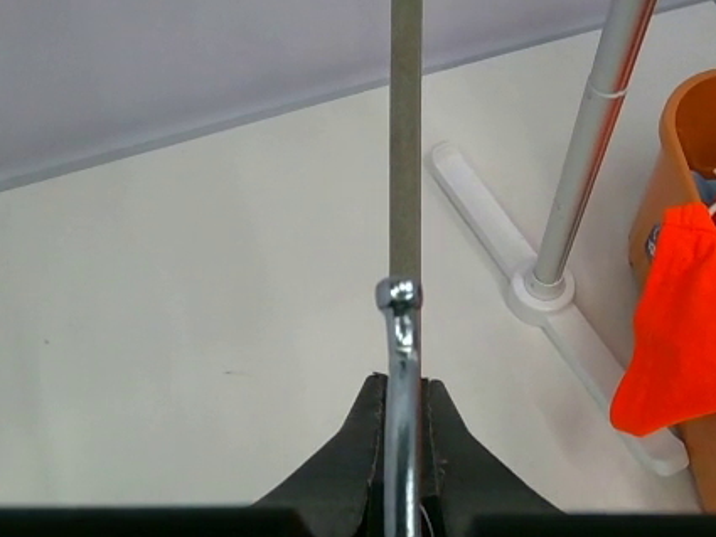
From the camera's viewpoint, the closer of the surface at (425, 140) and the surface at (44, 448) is the surface at (44, 448).
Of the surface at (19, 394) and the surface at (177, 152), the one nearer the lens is the surface at (19, 394).
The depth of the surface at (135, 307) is 60.6 cm.
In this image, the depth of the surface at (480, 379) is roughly 54.8 cm.
